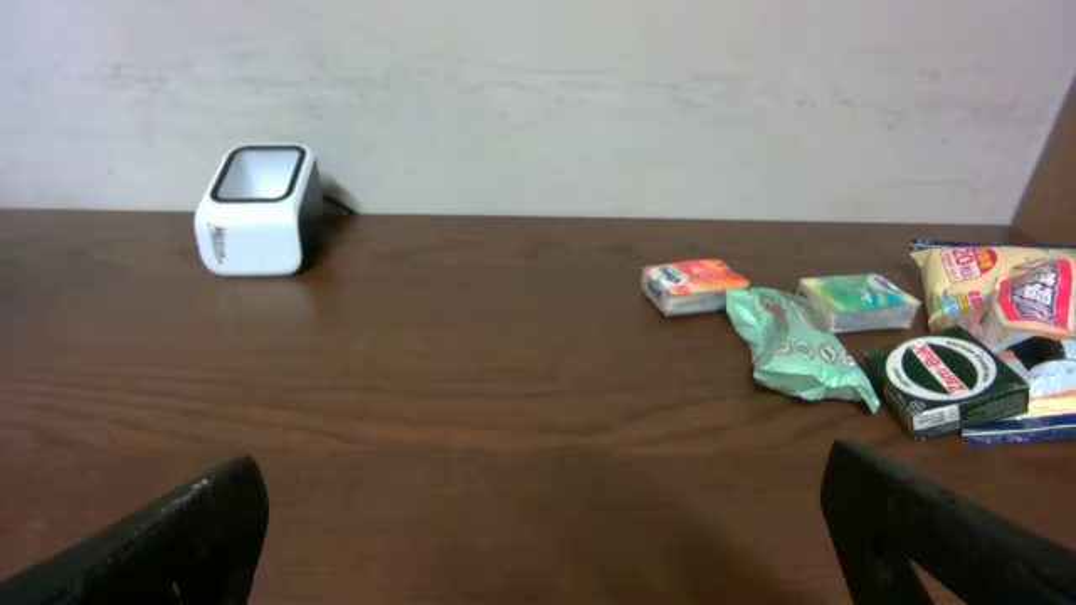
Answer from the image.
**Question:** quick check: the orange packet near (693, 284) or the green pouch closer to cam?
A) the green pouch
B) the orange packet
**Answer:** A) the green pouch

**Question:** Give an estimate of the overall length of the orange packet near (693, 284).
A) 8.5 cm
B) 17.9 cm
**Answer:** A) 8.5 cm

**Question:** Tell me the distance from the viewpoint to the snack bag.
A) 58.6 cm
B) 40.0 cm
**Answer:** B) 40.0 cm

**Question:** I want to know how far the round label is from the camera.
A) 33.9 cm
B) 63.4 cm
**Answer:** A) 33.9 cm

